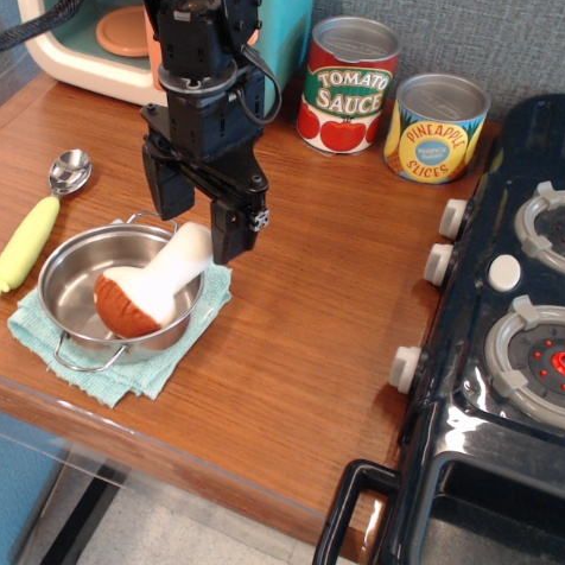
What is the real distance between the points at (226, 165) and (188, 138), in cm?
2.5
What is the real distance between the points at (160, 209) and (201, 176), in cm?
5.2
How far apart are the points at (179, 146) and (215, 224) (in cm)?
4.7
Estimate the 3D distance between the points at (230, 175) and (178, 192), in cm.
7.7
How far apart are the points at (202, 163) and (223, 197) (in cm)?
2.1
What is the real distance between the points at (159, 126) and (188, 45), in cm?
7.1
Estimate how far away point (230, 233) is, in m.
0.390
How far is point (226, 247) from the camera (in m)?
0.401
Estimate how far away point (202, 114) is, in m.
0.362
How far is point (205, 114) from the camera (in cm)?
36.3
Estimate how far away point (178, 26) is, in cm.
33.7
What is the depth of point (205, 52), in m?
0.341
